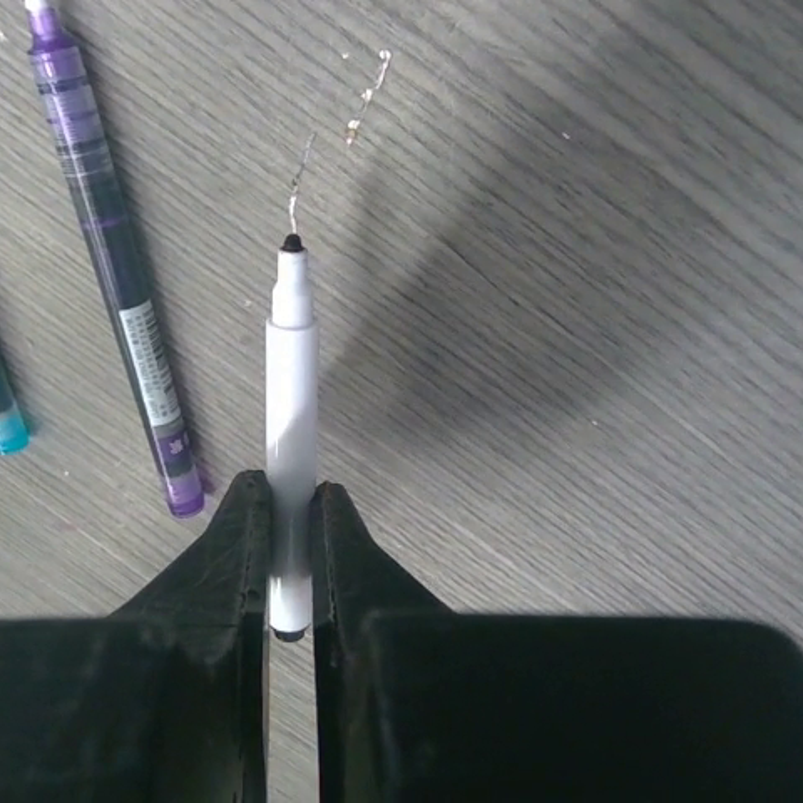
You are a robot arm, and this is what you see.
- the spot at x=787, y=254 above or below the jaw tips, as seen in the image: above
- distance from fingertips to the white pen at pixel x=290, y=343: 4.1 cm
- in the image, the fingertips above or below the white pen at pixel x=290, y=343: below
